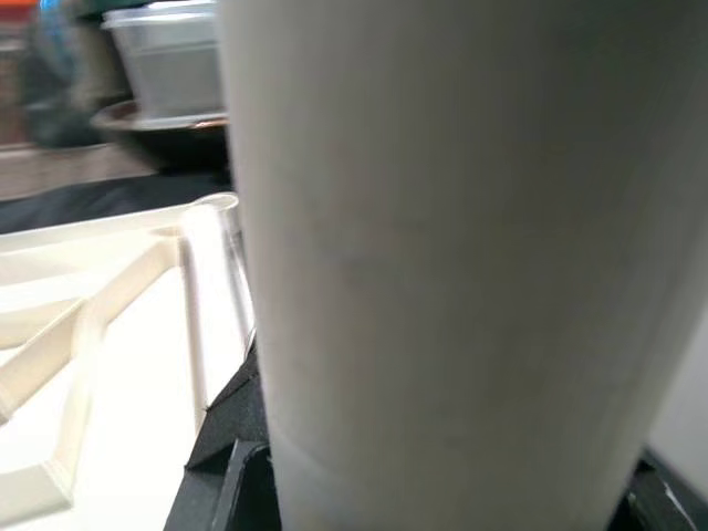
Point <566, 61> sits 4.2 centimeters from the camera.
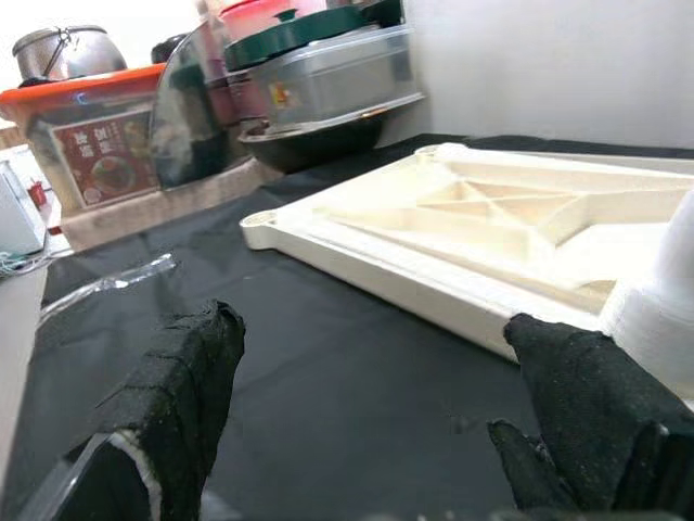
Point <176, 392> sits 7.0 centimeters from the camera.
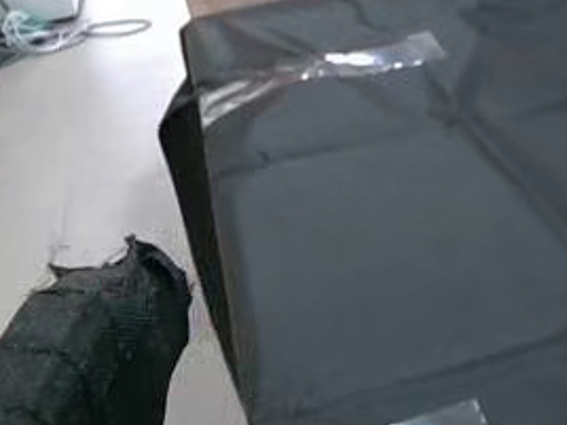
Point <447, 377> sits 30.7 centimeters from the camera.
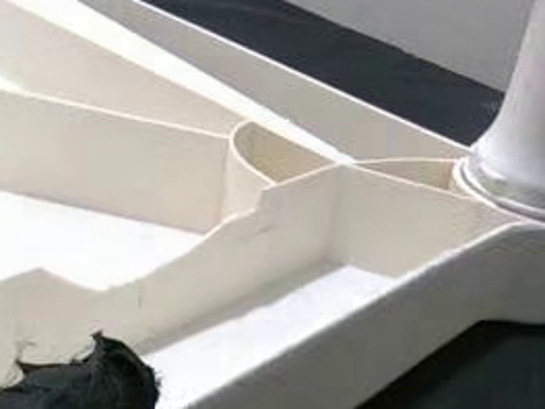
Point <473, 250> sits 24.3 centimeters from the camera.
